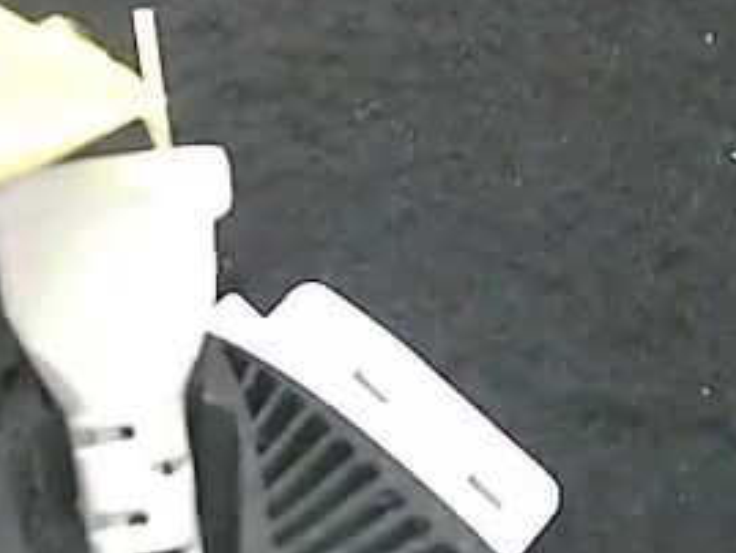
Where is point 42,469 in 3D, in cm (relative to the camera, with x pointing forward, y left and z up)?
(11.0, 2.9, -1.7)

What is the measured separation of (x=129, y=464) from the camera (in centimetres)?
11.3

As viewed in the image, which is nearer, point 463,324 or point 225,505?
point 225,505

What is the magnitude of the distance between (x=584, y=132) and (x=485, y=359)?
0.048 metres

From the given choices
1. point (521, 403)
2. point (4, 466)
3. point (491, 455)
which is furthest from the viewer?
point (521, 403)

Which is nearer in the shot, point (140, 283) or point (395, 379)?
point (140, 283)

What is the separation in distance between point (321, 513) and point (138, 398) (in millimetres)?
20

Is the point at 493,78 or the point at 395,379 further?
the point at 493,78

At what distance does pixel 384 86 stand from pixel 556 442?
0.067m

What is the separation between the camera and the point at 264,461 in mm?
111

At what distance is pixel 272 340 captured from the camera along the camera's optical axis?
0.604 feet

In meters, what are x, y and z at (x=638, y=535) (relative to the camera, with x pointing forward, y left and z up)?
(0.208, -0.043, -0.041)

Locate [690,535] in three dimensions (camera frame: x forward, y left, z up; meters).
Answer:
(0.211, -0.051, -0.041)

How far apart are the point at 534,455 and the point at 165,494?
104 mm

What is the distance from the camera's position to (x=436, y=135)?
220 mm

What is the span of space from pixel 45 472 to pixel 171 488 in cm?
1.2

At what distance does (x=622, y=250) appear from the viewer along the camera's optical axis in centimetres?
22.4

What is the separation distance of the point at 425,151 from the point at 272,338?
5.2 cm

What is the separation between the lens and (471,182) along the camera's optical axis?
0.219 meters

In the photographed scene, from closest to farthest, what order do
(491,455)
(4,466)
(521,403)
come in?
(4,466), (491,455), (521,403)

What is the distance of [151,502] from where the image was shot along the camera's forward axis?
11.3 centimetres

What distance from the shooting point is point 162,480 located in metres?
0.114

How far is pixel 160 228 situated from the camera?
0.111 meters
